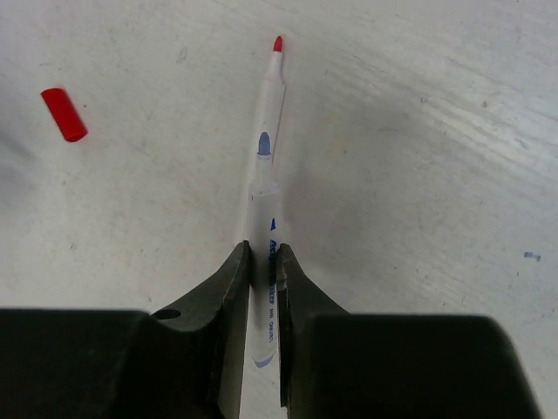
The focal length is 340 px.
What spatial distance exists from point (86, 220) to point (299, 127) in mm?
156

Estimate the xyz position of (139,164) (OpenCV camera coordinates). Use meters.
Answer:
(-0.083, -0.030, 0.202)

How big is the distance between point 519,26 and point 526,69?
1.7 cm

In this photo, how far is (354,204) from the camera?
171 mm

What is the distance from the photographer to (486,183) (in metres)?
0.15

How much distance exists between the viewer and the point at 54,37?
0.20 metres

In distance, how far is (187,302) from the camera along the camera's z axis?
3.35 inches

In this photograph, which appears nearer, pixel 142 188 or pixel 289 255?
pixel 289 255

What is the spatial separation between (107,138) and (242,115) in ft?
0.29

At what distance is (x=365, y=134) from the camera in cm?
16.1

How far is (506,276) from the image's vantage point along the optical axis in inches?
6.24

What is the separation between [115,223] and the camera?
21.9 centimetres

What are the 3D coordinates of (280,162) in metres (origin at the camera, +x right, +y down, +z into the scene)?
(0.000, -0.027, 0.176)

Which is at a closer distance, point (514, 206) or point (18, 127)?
point (514, 206)

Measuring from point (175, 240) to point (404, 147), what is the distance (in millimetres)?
140

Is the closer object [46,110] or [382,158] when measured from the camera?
[382,158]

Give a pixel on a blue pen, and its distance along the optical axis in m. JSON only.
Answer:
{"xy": [261, 196], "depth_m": 0.141}

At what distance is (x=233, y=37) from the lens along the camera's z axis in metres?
0.17
